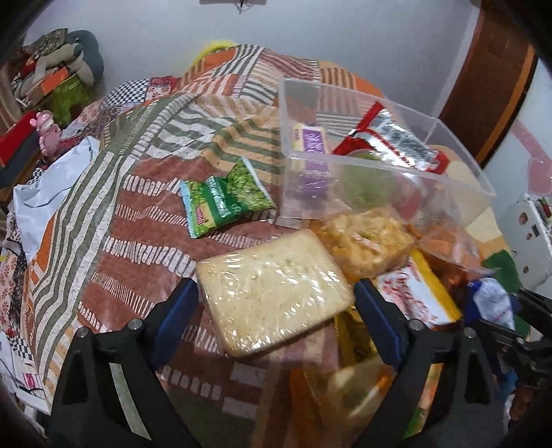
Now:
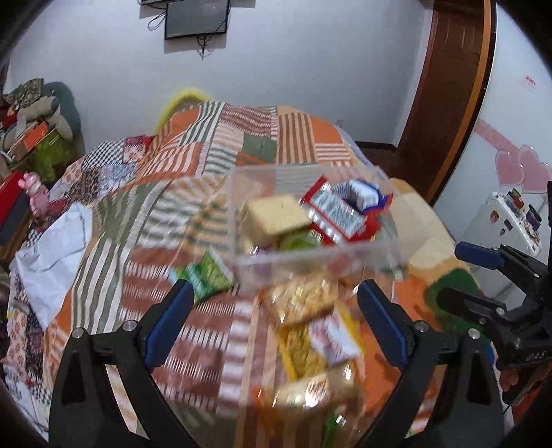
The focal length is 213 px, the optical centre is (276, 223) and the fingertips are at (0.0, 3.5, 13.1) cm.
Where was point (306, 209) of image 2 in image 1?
[364, 137]
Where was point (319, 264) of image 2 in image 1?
[384, 199]
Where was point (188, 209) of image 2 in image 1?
[218, 122]
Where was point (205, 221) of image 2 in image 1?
[238, 135]
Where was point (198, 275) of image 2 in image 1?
[222, 190]
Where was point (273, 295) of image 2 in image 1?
[335, 226]
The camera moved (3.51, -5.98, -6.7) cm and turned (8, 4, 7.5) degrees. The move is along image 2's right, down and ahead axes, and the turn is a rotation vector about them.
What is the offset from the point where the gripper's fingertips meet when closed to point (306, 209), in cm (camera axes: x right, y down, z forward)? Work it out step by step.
Same point in image 1: (364, 137)
Lens distortion: too large to triangulate
Depth ≈ 29.1 cm
Right of the camera = (x - centre x) · depth / focal length = (306 - 276) · 29.1 / 213 = 4.1 cm
Down from the camera = (y - centre y) · depth / focal length = (209 - 223) · 29.1 / 213 = -1.9 cm
Offset = (right, down, depth) - fingertips = (4.1, -1.9, 29.1) - (0.0, 3.5, 13.1) = (4.1, -5.4, 16.0) cm
Would closing now pinch that exact spot? no
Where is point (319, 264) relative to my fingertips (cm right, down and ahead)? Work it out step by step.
Same point in image 1: (384, 199)
Lens distortion: too large to triangulate
Depth ≈ 22.8 cm
Right of the camera ≈ 4.7 cm
Down from the camera ≈ 4.6 cm
Offset = (right, down, depth) - fingertips = (4.7, 4.6, 22.8) - (0.0, 3.5, 13.1) = (4.7, 1.1, 9.7) cm
Would closing now pinch that exact spot? no
